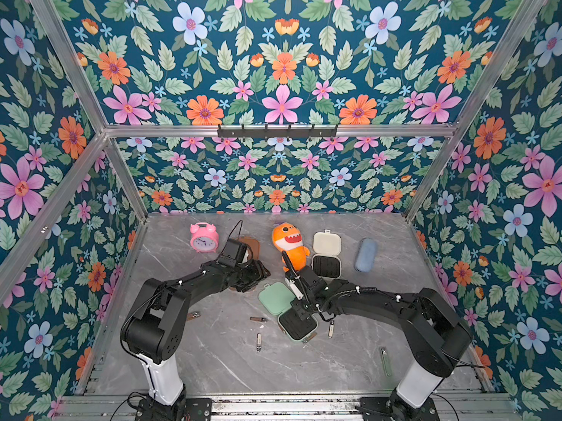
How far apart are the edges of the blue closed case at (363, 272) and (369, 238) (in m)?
0.17
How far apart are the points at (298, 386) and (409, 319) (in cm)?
45.8
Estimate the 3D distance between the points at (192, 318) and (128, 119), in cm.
69.7
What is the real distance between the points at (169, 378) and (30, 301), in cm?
41.4
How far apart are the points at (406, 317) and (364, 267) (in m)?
0.56
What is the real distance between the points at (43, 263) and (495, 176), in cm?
128.1
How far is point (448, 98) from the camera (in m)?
0.88
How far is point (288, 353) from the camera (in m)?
0.86
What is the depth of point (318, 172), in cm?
110.8
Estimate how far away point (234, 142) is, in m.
1.00
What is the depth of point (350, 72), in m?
0.82
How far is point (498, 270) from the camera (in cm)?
82.4
